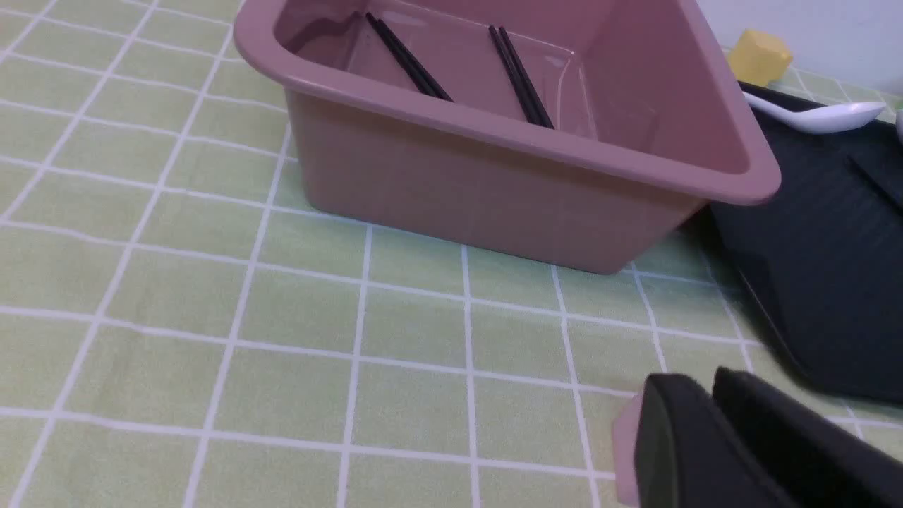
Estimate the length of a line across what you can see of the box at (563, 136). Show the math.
True span ≈ 21.2 cm
Opposite edges: (294, 136), (764, 136)
Span in pixels = 764 - 294 = 470 px
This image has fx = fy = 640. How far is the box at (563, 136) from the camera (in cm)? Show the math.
Distance = focal length × true span / span in pixels = 640 × 21.2 / 470 = 28.9 cm
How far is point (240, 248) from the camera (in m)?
0.28
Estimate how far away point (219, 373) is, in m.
0.24
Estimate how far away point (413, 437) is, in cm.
24.2
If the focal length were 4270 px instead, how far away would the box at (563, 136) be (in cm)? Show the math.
Distance = focal length × true span / span in pixels = 4270 × 21.2 / 470 = 192.6 cm
